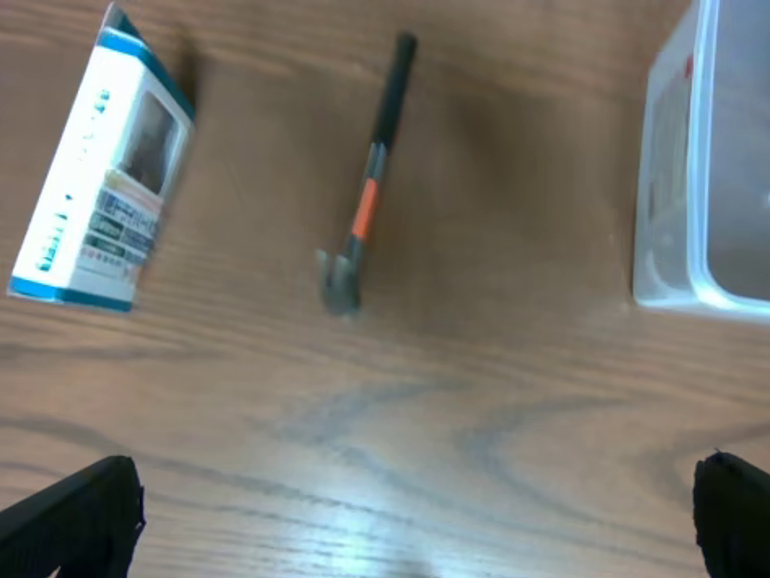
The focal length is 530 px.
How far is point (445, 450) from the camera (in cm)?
31.0
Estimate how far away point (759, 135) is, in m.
0.34
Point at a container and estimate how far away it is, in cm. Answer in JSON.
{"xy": [764, 249], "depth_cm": 33.1}
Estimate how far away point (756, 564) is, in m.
0.08
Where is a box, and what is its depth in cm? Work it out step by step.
Position in the image: (88, 245)
Endpoints: (66, 303), (156, 55)
Apparent span = √((156 - 66)² + (303 - 55)²) = 264 px
Real span ≈ 13.2 cm
Depth = focal length × real span / apparent span = 530 × 13.2 / 264 = 26.5 cm
